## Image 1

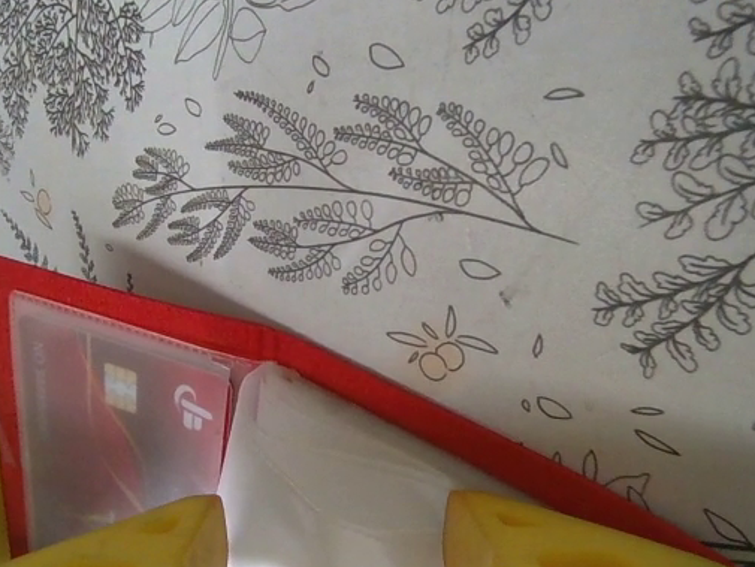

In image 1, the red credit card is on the left.
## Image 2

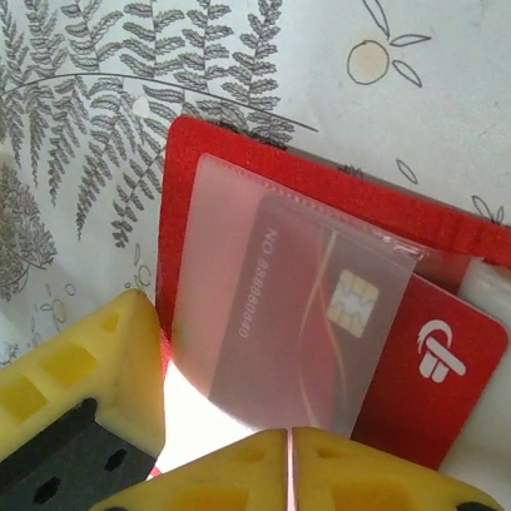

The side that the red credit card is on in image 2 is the right.
